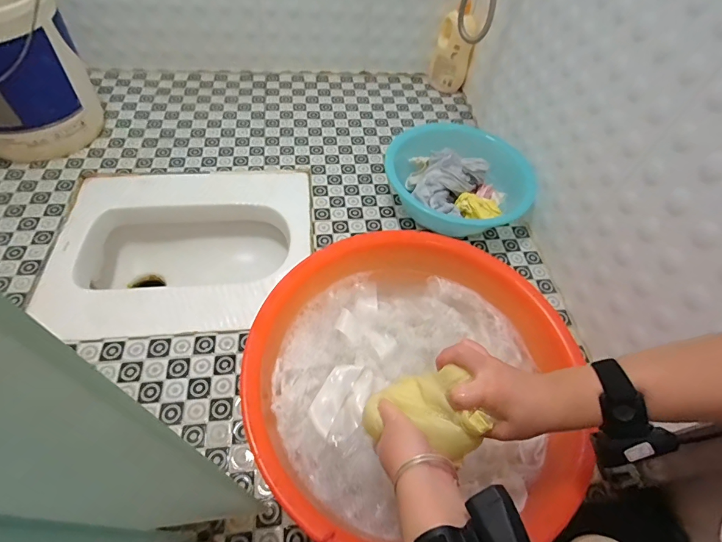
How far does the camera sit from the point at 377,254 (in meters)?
0.682

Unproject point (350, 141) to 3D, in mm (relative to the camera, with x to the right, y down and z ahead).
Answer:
(-28, -336, 1018)

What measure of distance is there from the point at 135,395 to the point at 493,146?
0.860 m

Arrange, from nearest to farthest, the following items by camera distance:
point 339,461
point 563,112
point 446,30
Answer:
1. point 339,461
2. point 563,112
3. point 446,30

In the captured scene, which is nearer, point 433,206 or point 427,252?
point 427,252

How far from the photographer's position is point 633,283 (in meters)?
0.610

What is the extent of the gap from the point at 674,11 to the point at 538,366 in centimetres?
51.6

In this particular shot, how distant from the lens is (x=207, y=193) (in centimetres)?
88.9

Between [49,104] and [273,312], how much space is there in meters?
0.721

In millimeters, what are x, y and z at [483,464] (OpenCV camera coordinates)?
(169, 266, 536)

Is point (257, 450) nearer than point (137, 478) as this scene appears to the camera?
Yes

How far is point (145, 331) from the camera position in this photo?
0.691m

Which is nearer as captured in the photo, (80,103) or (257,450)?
(257,450)

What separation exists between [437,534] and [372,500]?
20.7 centimetres

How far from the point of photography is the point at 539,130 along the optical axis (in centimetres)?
81.0

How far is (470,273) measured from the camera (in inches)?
26.64

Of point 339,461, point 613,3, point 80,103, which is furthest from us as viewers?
point 80,103

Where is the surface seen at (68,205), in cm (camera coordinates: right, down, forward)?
(-62.1, -13.9, 82.9)

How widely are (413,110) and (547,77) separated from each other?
1.343 feet

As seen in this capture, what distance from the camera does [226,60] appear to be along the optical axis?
1101 mm

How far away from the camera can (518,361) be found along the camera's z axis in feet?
2.052

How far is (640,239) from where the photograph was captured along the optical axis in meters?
0.591

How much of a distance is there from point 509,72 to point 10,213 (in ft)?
3.658
